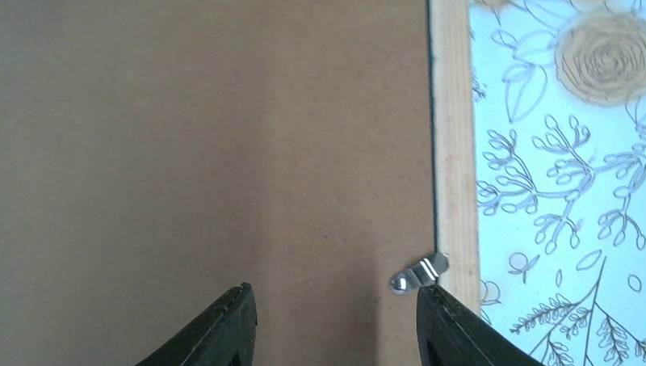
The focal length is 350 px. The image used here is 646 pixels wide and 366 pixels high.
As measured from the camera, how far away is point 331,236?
14.2 cm

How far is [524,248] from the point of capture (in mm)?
138

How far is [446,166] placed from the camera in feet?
0.435

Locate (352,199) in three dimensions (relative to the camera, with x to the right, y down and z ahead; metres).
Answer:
(0.012, 0.007, 0.142)

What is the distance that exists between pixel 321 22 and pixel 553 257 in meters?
0.135

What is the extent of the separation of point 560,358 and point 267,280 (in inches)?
4.66

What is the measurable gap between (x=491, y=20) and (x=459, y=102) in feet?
0.144

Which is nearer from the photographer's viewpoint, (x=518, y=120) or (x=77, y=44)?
(x=518, y=120)

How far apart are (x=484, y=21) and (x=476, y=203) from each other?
7.9 centimetres

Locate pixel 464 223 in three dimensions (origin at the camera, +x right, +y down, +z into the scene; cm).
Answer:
(5.3, 1.5, 13.0)

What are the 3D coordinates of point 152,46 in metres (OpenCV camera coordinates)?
(-0.079, -0.063, 0.160)

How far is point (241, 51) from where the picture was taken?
6.06 inches

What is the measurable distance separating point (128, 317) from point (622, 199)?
20.9cm

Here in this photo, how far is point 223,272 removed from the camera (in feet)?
0.484

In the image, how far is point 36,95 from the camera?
16.8cm

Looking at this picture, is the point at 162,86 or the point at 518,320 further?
the point at 162,86

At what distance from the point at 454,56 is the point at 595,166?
0.234 feet

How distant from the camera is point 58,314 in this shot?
15.8 centimetres

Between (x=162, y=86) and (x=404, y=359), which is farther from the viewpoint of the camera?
(x=162, y=86)

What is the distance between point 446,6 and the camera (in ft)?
0.453

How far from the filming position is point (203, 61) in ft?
0.512
